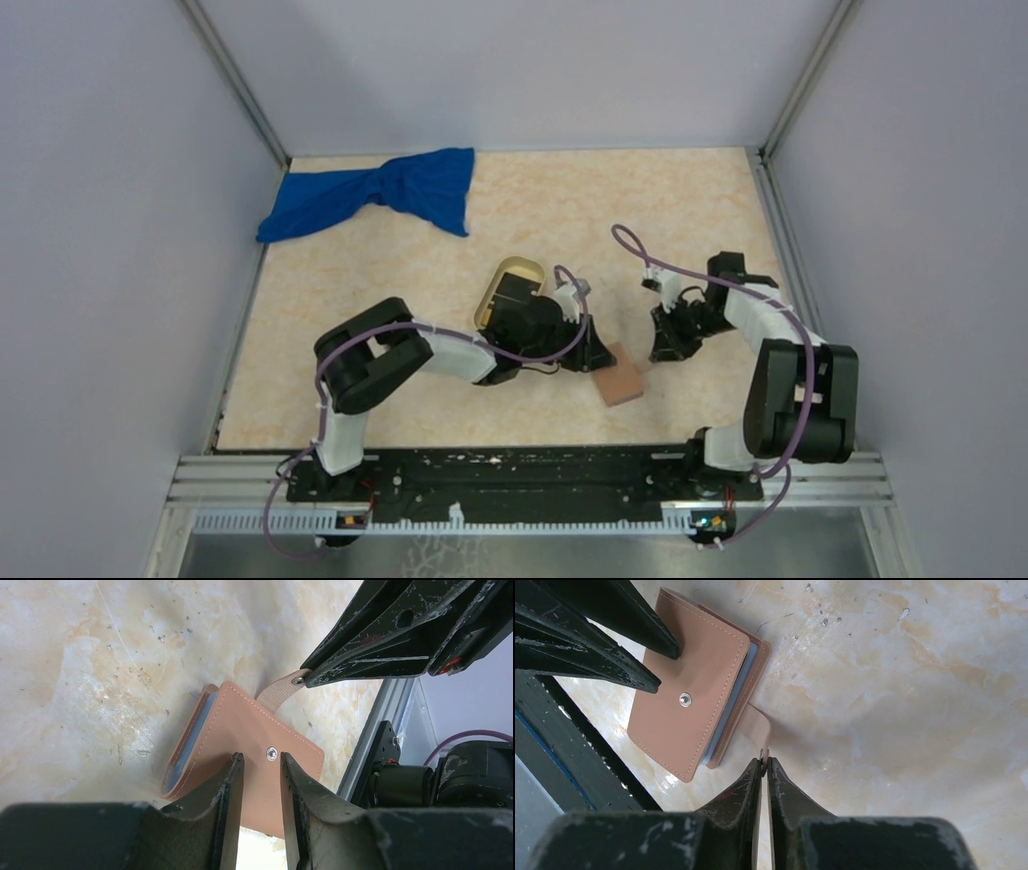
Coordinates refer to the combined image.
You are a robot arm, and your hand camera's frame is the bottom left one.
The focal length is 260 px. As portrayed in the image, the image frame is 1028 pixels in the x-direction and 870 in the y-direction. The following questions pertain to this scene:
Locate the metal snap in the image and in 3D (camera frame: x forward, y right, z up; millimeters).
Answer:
(272,753), at (172, 7, -19)

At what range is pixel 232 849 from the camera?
0.335ft

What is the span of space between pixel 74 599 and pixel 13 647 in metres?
0.034

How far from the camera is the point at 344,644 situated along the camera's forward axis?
0.537 feet

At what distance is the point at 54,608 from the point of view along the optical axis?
116mm

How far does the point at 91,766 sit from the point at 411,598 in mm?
172

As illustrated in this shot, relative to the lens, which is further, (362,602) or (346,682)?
(346,682)

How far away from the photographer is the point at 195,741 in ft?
0.504

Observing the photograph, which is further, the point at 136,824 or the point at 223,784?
the point at 223,784

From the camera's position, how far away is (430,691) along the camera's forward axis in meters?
0.546

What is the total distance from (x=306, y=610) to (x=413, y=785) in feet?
0.723

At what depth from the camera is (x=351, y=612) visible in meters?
0.154

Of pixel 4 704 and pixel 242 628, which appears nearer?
pixel 4 704

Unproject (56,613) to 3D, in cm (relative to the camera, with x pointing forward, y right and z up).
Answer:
(11.6, -9.2, 5.1)

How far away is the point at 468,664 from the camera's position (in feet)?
0.508

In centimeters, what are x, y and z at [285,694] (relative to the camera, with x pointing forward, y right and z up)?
(20.4, 1.9, 2.4)

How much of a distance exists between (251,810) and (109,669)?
4.44 inches

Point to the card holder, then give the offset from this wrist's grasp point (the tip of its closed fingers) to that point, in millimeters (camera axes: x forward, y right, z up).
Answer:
(254, 743), offset (14, -4, 8)

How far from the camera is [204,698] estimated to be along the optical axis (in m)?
0.161
